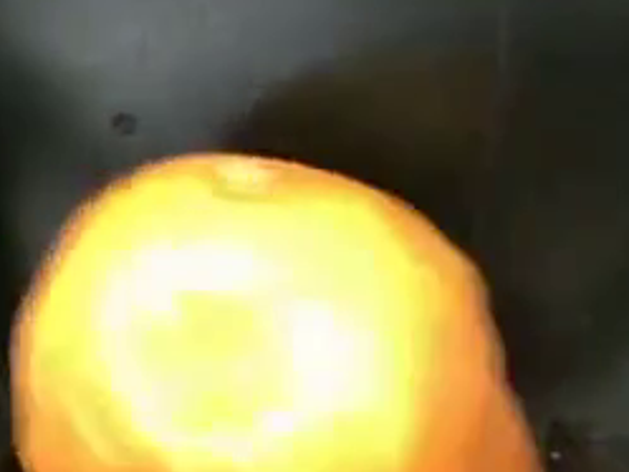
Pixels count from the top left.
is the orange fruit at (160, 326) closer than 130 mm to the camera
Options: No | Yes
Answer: Yes
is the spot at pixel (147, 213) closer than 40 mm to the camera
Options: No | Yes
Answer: No
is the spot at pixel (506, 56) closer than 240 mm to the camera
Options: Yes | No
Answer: Yes
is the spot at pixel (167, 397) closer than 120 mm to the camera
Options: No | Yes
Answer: Yes
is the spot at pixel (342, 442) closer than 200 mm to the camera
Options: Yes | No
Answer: Yes
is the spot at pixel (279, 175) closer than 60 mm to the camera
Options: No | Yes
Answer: No
